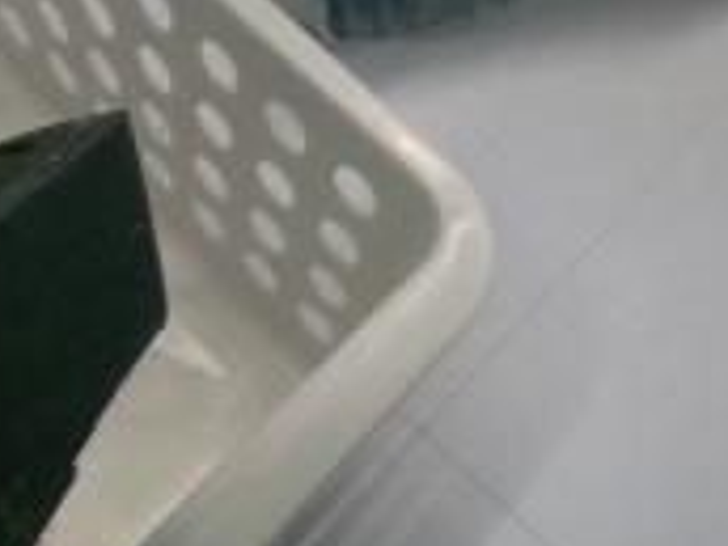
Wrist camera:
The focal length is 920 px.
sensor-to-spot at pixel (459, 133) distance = 24 centimeters
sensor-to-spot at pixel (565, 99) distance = 25 centimeters
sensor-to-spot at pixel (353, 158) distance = 14 centimeters
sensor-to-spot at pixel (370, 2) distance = 24 centimeters
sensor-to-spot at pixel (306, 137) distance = 14 centimeters
